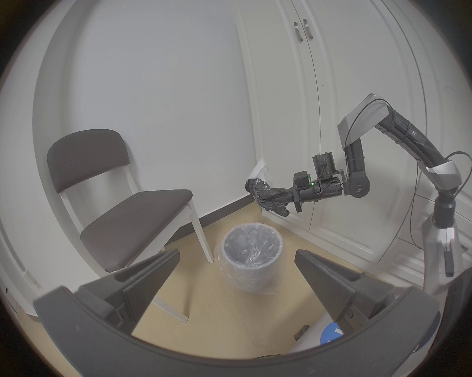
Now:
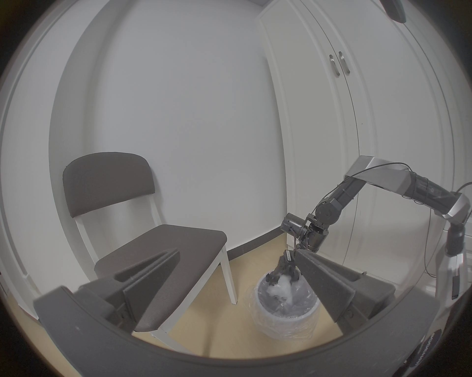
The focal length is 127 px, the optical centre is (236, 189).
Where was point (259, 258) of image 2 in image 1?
[235, 221]
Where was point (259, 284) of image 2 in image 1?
[226, 237]
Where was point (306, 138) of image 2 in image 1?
[271, 102]
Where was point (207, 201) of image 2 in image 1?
[180, 168]
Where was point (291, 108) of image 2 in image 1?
[258, 75]
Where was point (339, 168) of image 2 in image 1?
[301, 129]
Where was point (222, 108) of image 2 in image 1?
[191, 78]
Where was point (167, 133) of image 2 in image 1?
[138, 106]
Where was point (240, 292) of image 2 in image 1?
[216, 252]
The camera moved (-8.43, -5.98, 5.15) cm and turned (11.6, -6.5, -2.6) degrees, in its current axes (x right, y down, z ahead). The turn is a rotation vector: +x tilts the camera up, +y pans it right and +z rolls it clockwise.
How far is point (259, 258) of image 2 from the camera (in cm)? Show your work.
In image 1: (235, 221)
Lens distortion: too large to triangulate
Depth by eye ≈ 84.2 cm
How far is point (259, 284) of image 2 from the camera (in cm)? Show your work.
In image 1: (226, 237)
Lens distortion: too large to triangulate
Depth by eye ≈ 40.0 cm
